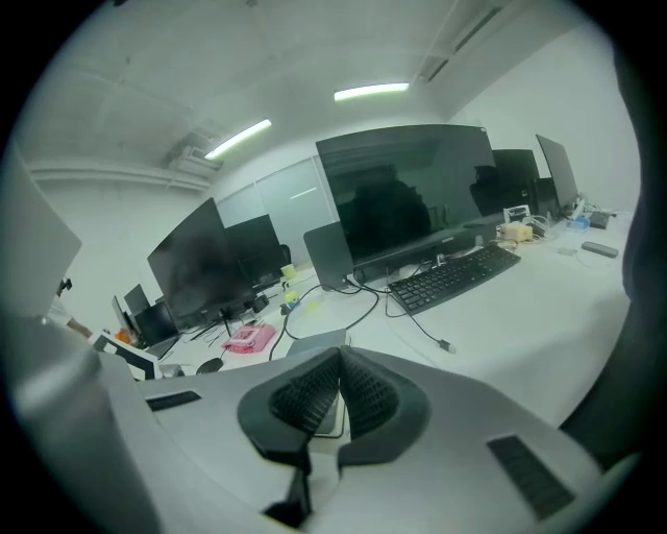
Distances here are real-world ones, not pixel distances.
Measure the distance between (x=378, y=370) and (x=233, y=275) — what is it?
0.562 m

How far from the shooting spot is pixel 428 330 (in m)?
0.285

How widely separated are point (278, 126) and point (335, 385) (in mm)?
4084

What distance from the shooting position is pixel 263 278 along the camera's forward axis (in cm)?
107.8

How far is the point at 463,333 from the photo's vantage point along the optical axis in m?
0.239

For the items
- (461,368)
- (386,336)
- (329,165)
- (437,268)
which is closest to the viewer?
(461,368)

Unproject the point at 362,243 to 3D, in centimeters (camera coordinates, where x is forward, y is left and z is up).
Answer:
(43.5, -7.3, 7.2)

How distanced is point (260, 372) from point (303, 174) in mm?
3427

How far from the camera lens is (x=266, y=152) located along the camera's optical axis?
2.696 metres

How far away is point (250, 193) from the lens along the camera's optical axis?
9.574ft

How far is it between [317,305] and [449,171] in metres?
0.630

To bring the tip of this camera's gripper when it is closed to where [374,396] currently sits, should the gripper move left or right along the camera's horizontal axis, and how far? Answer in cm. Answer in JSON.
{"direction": "right", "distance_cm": 2.7}

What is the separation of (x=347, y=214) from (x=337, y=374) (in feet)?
1.263

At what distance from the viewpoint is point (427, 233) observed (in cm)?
43.3

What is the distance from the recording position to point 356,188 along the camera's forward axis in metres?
0.394

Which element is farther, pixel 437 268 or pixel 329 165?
pixel 437 268

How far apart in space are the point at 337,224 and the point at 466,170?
48.4 cm

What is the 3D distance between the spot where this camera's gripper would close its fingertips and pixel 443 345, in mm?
238

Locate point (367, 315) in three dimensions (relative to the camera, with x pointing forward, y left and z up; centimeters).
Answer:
(41.0, -8.4, -12.3)

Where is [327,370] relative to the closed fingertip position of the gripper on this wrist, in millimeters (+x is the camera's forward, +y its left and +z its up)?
(-19, -2, -9)

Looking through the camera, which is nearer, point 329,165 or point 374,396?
point 374,396

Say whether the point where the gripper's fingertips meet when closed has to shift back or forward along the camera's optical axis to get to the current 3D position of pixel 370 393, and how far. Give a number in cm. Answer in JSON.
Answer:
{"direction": "back", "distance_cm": 3.7}

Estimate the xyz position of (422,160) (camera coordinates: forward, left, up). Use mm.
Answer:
(376, -253, 319)

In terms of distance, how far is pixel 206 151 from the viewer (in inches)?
74.26

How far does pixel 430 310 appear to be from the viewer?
336 mm

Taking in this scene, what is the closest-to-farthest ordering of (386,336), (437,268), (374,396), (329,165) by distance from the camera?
1. (374,396)
2. (386,336)
3. (329,165)
4. (437,268)

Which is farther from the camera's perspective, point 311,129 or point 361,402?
point 311,129
